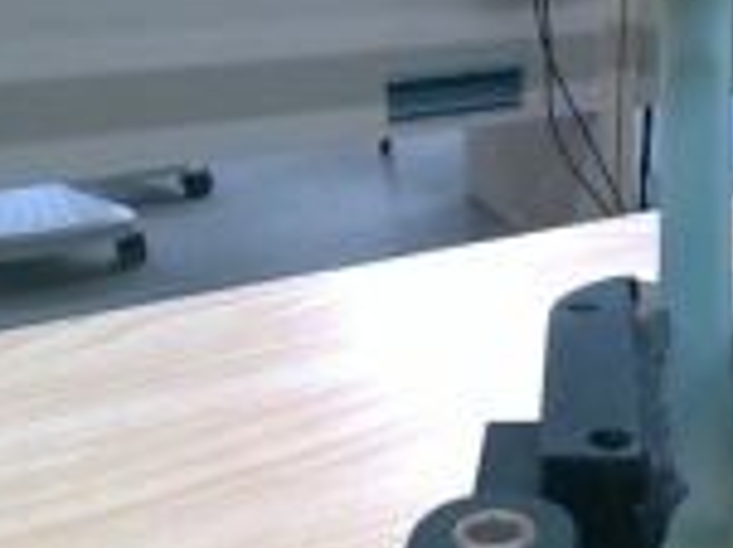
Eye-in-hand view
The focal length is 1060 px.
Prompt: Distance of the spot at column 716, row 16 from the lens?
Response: 9 centimetres

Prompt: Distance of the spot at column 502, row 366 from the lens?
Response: 35 centimetres

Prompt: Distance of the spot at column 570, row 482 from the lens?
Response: 8 centimetres

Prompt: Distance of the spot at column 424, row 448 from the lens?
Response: 31 centimetres

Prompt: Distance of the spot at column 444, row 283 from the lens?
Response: 41 centimetres

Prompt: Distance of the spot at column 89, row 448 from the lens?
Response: 32 centimetres

